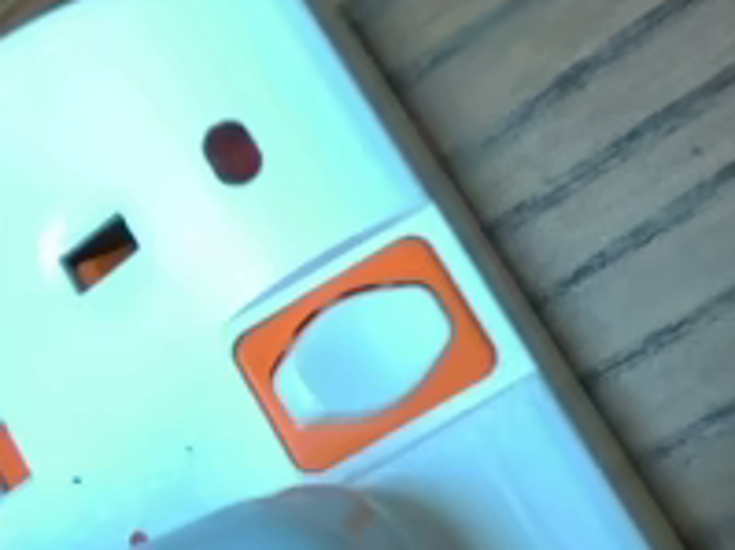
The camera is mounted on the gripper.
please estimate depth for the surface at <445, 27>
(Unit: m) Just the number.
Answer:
0.141
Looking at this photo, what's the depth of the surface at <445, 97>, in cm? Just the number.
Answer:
14.1
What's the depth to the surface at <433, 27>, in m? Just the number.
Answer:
0.142
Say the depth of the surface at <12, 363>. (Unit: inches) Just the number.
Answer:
5.0
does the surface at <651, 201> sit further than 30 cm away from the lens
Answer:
No.
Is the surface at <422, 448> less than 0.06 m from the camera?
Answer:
No.
